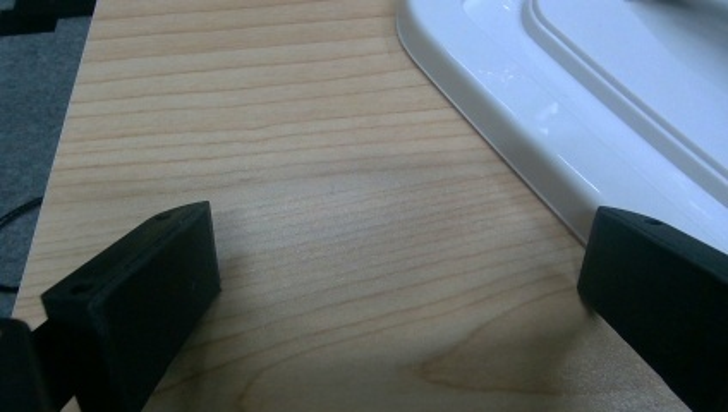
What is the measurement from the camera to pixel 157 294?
66mm

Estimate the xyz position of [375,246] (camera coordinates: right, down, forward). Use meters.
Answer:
(0.003, 0.011, 0.104)

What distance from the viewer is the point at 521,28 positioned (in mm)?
135

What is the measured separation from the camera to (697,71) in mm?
128

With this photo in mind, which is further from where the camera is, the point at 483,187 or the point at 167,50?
the point at 167,50

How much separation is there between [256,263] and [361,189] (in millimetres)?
36

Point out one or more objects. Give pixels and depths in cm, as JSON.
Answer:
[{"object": "lid", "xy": [582, 110], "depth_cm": 12.1}]

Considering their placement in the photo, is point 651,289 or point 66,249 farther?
point 66,249

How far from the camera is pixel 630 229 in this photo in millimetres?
72

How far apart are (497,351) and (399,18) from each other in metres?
0.115

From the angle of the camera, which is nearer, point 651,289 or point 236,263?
point 651,289

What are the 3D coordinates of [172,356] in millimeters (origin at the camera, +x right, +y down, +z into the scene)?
(-37, 29, 71)

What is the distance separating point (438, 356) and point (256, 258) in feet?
0.178

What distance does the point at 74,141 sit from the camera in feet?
0.384

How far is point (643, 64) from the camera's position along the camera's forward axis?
128mm

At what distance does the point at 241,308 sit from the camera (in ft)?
0.319

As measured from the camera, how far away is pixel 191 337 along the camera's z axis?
94mm

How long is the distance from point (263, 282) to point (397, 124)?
64 mm
